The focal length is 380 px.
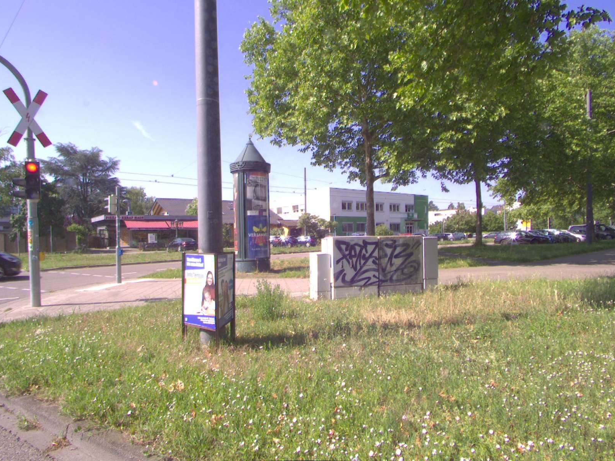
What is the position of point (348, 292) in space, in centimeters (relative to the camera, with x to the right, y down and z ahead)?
(92, 138, 861)

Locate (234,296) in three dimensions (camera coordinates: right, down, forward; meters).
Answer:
(-0.98, 0.86, 5.06)

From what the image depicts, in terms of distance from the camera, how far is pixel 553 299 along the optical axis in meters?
7.39

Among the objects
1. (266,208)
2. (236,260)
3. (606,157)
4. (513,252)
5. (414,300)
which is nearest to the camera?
(236,260)

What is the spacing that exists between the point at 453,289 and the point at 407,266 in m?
1.64

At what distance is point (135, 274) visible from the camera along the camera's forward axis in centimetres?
1583

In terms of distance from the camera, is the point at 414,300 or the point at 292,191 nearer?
the point at 414,300

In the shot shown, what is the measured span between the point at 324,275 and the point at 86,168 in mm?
71865

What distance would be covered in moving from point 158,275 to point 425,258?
1036cm

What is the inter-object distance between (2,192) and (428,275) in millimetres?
45758

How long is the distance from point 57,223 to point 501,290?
43889mm

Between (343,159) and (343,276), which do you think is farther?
(343,159)

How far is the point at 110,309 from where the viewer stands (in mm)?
7780

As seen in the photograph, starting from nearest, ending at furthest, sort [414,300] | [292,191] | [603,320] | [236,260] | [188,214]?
[236,260] < [603,320] < [414,300] < [292,191] < [188,214]

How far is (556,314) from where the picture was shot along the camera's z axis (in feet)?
20.1

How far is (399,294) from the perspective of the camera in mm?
8966

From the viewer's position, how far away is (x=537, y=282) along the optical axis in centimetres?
1007

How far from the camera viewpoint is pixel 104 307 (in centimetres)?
804

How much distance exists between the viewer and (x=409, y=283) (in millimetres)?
9029

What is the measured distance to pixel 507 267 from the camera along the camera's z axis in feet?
52.5

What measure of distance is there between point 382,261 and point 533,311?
10.6 feet

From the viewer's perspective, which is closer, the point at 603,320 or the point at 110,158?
the point at 603,320

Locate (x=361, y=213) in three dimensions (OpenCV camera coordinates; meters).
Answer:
(10.22, -3.10, 71.37)
